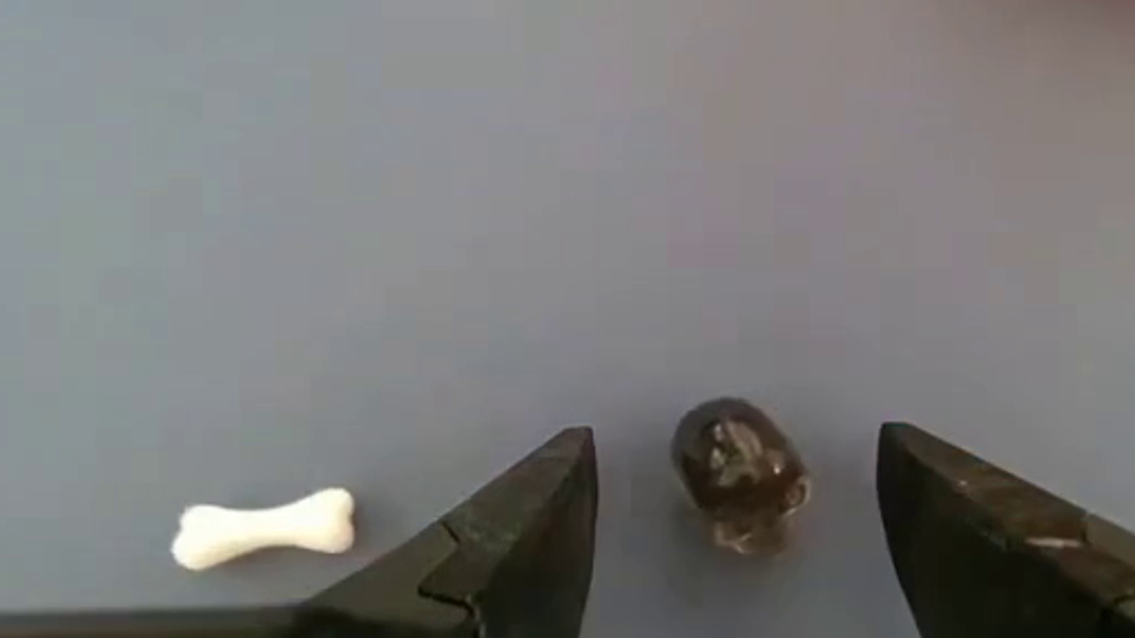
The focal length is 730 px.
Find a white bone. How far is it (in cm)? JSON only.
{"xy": [262, 532], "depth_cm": 10.7}
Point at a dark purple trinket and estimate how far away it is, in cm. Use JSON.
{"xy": [739, 476], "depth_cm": 10.1}
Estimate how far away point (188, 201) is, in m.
0.118
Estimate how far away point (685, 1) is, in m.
0.127
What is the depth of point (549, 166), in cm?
12.1
